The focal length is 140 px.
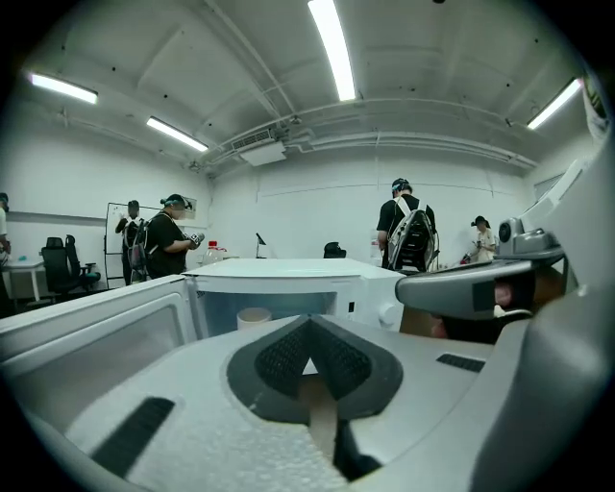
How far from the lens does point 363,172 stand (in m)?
2.48

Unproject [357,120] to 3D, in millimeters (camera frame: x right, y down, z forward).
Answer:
(926, -2312, 2145)

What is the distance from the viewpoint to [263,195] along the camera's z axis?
3150 mm

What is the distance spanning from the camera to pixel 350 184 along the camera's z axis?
8.433 ft

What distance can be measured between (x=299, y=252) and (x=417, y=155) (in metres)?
3.03

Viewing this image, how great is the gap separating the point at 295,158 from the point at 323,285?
3.31m

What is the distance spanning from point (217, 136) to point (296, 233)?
109.98 inches

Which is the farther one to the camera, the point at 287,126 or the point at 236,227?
the point at 236,227

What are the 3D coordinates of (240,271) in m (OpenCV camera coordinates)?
(-0.149, 0.060, 0.300)

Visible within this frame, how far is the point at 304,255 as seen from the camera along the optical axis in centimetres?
286.0

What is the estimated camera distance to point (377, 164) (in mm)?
2396

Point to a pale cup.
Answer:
(255, 316)

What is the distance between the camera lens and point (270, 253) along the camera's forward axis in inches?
121.55

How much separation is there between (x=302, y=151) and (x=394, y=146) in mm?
1803

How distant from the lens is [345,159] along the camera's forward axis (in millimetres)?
2585

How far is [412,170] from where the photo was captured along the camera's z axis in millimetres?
2183

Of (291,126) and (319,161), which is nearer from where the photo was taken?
(291,126)

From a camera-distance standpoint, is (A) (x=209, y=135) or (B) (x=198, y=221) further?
(B) (x=198, y=221)
